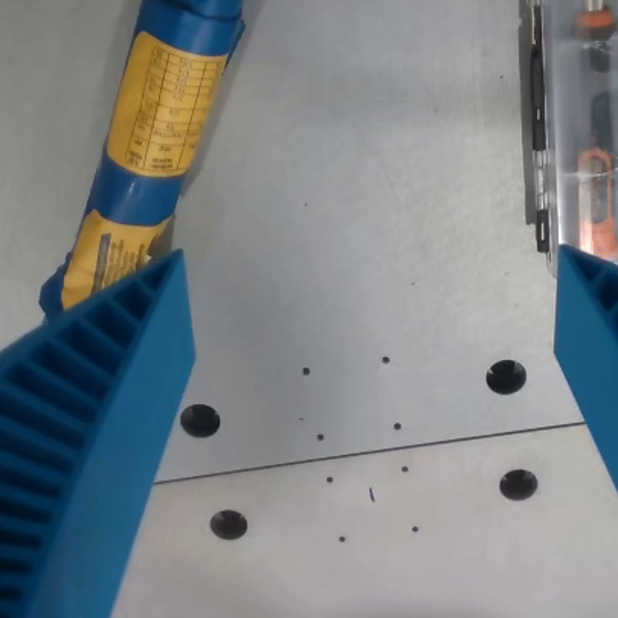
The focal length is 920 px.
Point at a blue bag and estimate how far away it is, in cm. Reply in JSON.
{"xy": [162, 116], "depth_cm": 32.6}
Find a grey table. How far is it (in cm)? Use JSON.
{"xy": [376, 160], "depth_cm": 37.3}
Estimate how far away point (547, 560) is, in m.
0.467
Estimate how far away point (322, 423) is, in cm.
42.9
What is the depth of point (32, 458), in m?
0.105
